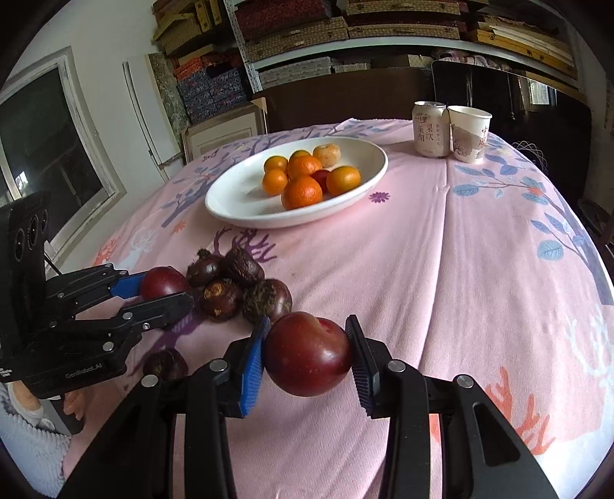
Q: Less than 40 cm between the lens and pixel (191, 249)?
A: Yes
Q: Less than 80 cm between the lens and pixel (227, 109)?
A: No
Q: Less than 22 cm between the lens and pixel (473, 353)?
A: Yes
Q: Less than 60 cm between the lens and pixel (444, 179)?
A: Yes
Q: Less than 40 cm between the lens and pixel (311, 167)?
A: Yes
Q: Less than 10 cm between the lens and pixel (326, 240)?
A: No
